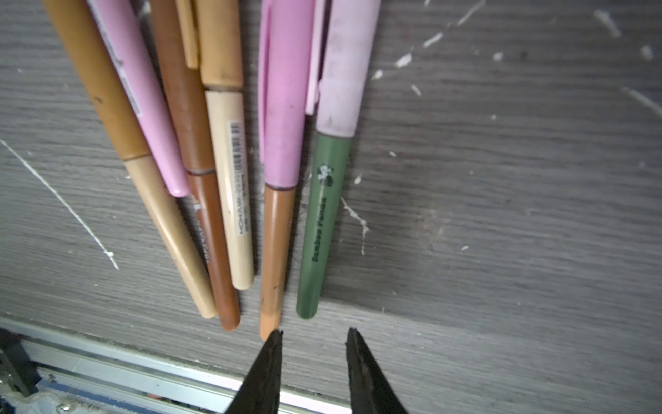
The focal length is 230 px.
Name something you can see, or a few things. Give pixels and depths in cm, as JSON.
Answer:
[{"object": "green barrel", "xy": [322, 222], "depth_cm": 8.8}]

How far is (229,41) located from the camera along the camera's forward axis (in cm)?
7.0

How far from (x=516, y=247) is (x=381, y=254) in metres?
0.05

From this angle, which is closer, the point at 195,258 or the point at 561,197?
the point at 561,197

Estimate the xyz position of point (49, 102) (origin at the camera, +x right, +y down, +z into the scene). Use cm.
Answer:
(-11.7, -4.4, 10.1)

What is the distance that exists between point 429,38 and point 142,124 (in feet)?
0.33

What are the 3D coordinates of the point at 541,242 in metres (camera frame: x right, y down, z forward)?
(0.083, 0.012, 0.085)

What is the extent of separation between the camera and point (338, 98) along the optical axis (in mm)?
70

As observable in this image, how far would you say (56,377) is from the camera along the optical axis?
0.20 meters

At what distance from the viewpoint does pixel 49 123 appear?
0.344 ft

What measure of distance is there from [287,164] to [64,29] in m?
0.08

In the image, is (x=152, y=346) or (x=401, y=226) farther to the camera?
(x=152, y=346)

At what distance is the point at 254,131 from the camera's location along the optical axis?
0.09 m

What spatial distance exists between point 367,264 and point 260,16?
0.10m

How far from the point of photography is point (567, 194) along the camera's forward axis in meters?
0.08

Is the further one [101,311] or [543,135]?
[101,311]

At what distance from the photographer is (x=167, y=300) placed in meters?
0.14

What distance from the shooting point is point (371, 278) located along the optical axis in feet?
0.34
